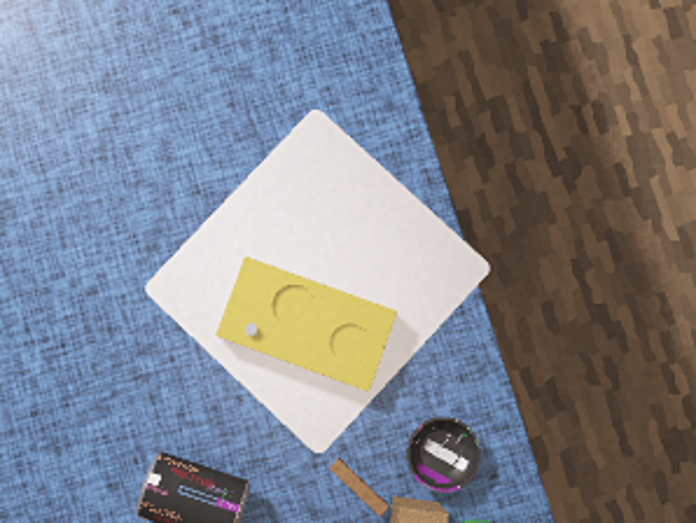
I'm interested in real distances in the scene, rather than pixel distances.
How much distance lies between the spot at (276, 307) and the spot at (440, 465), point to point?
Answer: 25.8 cm.
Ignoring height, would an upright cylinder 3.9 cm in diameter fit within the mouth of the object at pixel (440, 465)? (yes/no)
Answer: Yes.
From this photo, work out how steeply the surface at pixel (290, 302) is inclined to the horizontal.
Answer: 1°.
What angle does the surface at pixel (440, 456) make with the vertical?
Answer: 90°.
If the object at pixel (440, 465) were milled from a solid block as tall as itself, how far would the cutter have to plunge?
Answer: 1.9 cm.
